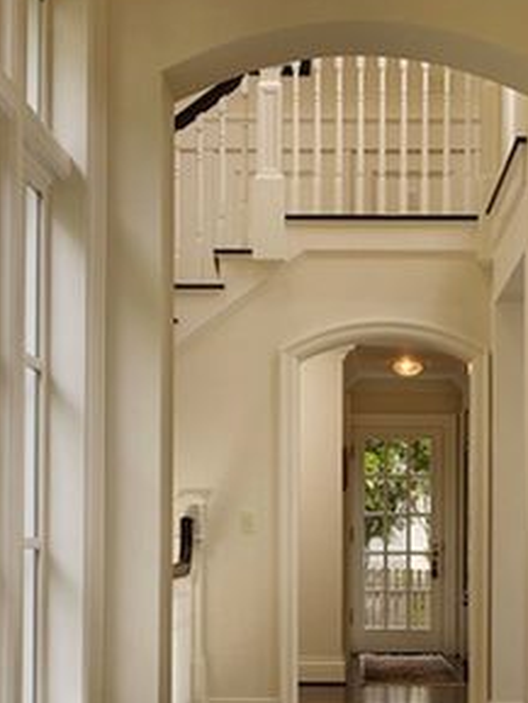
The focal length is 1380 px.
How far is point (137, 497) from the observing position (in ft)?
15.2

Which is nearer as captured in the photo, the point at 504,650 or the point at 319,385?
the point at 504,650

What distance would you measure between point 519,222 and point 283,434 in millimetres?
2087

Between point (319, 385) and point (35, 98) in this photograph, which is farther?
point (319, 385)

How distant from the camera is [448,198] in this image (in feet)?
28.3

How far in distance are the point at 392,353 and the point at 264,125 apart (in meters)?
3.89

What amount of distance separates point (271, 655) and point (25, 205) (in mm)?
4278

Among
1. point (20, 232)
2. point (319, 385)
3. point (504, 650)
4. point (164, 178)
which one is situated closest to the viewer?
point (20, 232)

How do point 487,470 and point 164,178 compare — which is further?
point 487,470

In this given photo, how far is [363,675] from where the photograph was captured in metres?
10.8

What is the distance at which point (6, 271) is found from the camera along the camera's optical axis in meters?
3.78

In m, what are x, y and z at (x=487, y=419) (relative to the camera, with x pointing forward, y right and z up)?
(7.87, 1.29, -0.39)

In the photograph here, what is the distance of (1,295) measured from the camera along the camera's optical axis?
12.4 feet

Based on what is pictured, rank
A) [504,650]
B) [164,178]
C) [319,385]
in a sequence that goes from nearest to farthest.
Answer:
[164,178] → [504,650] → [319,385]

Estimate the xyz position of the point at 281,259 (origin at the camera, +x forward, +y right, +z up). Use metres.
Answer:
(8.07, 0.10, 0.54)

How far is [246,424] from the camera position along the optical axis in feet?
26.4

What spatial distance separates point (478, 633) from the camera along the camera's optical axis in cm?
763

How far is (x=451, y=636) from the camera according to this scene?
1256cm

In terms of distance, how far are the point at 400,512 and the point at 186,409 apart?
17.0ft

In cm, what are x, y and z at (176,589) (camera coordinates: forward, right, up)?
(739, -47, -129)

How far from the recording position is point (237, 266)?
321 inches

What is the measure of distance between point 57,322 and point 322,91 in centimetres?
479

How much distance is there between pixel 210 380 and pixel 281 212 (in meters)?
1.06
